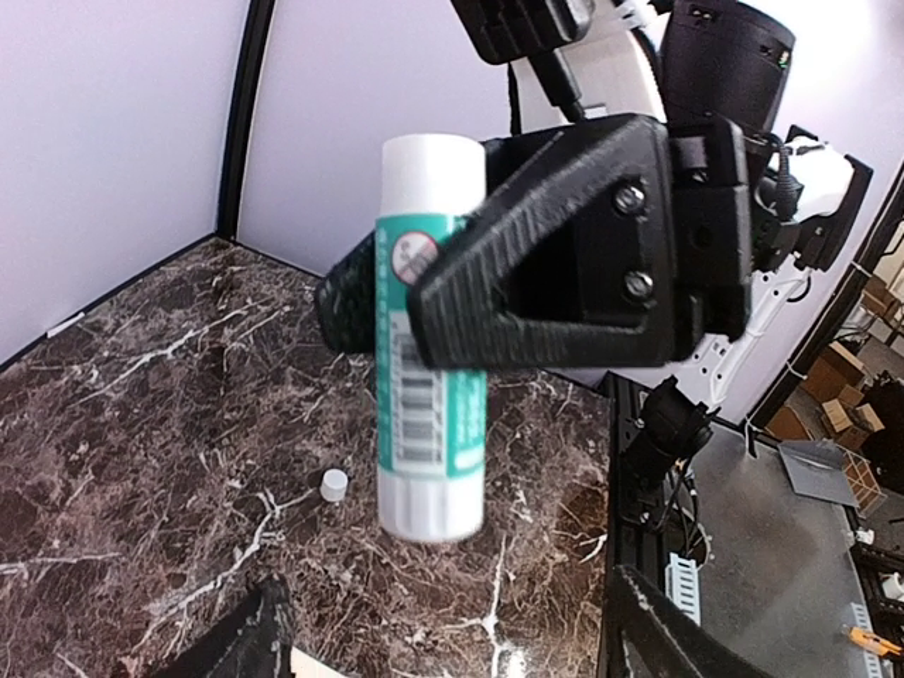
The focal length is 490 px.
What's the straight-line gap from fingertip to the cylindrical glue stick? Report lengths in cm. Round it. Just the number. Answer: 4
